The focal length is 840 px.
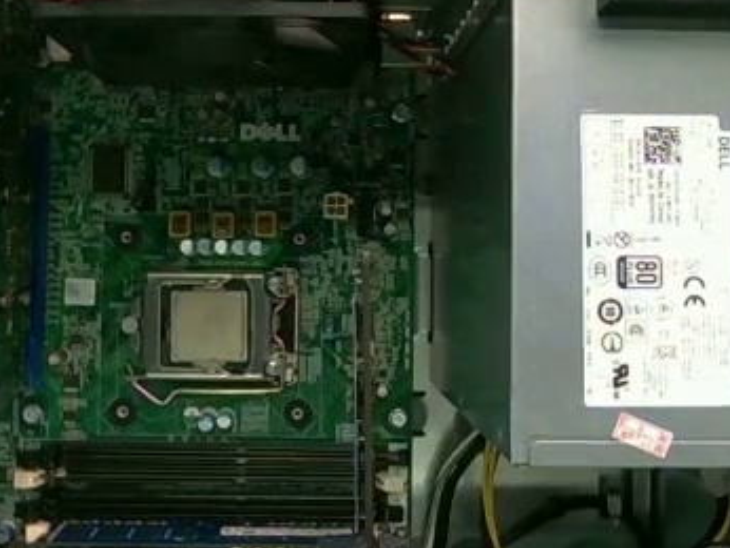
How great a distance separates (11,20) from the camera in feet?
1.023

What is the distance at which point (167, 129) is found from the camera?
0.357m

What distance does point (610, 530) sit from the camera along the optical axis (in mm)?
383

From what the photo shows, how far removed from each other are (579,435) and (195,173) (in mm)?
203

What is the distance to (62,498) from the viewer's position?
1.144ft

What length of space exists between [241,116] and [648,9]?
0.188 meters

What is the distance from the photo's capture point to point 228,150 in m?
0.359

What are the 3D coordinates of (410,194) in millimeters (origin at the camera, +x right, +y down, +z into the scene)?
(19, -35, 365)

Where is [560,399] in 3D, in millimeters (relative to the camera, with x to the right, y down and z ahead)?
(51, 33, 227)

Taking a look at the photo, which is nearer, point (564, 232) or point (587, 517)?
point (564, 232)

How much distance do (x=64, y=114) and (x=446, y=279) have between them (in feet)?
0.585

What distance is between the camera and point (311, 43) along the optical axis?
26.4 cm

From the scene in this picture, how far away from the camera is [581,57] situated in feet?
0.742

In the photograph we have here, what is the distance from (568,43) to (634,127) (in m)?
0.029

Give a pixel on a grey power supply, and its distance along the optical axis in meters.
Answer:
(655,256), 0.228 meters

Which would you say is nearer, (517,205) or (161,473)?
(517,205)

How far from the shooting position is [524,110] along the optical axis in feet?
0.740

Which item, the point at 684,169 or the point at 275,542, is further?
the point at 275,542
